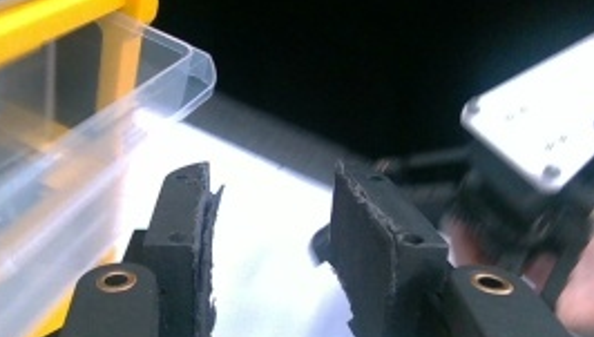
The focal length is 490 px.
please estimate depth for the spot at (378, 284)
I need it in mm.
83 mm
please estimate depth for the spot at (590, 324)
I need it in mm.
310 mm
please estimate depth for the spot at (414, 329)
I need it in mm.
81 mm
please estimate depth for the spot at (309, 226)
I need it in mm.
428 mm
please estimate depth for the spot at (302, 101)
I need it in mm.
597 mm
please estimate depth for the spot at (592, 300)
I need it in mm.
305 mm
